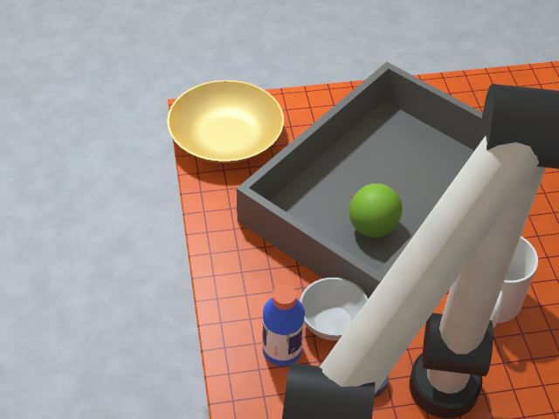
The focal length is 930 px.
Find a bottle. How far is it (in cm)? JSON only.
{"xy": [283, 326], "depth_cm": 118.6}
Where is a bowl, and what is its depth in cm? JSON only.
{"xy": [225, 120], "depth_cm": 155.9}
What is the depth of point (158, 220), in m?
2.392
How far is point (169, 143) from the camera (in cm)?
257.4
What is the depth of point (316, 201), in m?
1.447
